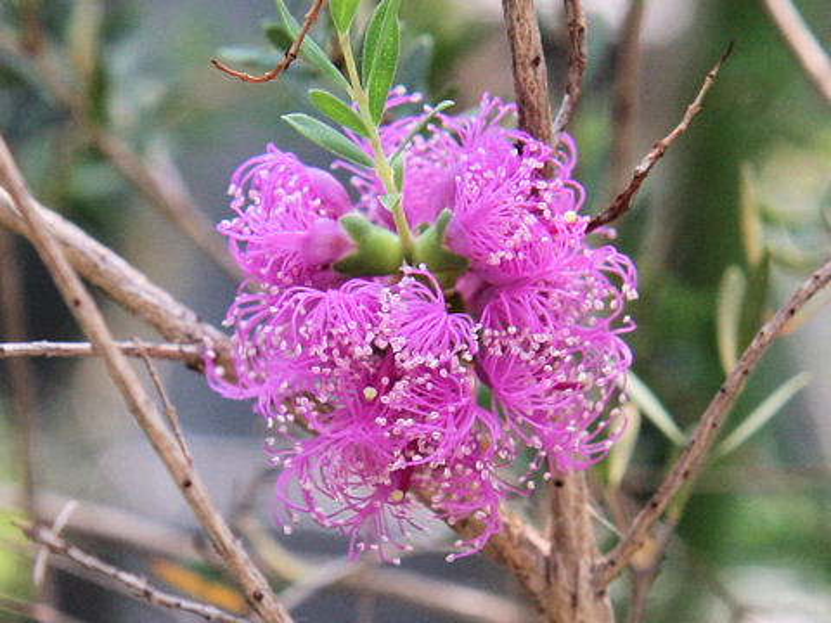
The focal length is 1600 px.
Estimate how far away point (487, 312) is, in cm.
14.7
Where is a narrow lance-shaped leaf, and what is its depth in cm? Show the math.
Pixel: (729, 315)
Edges: (726, 372), (733, 265)
Apparent size = sqrt((733 - 726)**2 + (372 - 265)**2) = 107 px
True size ~ 1.2 cm
Distance = focal length * true size / apparent size = 1600 * 1.2 / 107 = 17.9 cm
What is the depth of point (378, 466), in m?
0.147
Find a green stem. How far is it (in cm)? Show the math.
Pixel: (376, 147)
Edges: (341, 33), (411, 258)
Apparent size = sqrt((411 - 341)**2 + (258 - 33)**2) = 236 px
True size ~ 2.1 cm
Distance = focal length * true size / apparent size = 1600 * 2.1 / 236 = 14.2 cm
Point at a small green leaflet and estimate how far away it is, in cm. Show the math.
Pixel: (760, 414)
Edges: (714, 457), (809, 374)
Apparent size = sqrt((809 - 714)**2 + (457 - 374)**2) = 126 px
True size ~ 1.4 cm
Distance = focal length * true size / apparent size = 1600 * 1.4 / 126 = 17.8 cm
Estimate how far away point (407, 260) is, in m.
0.148
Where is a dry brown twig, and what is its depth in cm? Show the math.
Pixel: (657, 153)
Edges: (592, 231), (731, 44)
Apparent size = sqrt((731 - 592)**2 + (231 - 44)**2) = 233 px
True size ~ 2.1 cm
Distance = focal length * true size / apparent size = 1600 * 2.1 / 233 = 14.4 cm
